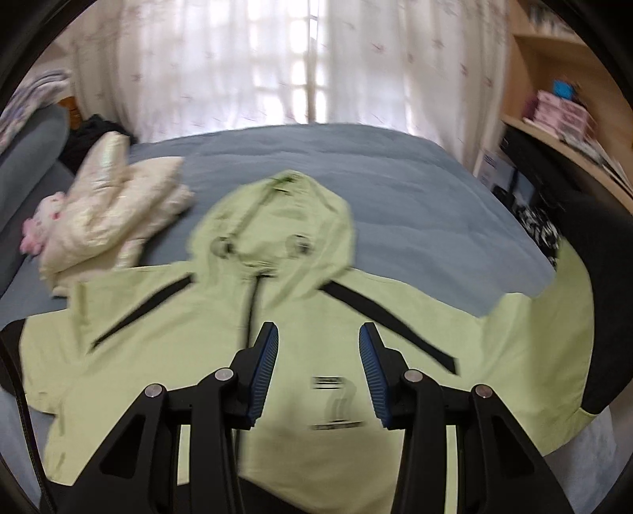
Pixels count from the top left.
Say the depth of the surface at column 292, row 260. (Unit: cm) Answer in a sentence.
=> The depth is 31.6 cm.
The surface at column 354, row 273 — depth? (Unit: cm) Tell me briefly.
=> Maybe 31.6 cm.
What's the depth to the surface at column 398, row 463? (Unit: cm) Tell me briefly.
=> Depth: 15.4 cm.
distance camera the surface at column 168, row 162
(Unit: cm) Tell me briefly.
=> Looks like 35.9 cm.
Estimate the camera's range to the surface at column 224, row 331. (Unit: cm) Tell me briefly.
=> 25.4 cm from the camera.
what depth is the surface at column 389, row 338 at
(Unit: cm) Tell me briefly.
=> Roughly 25.0 cm.
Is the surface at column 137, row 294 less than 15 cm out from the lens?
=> nope
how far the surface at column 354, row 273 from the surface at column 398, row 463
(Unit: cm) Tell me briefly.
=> Best guess: 23.2 cm.
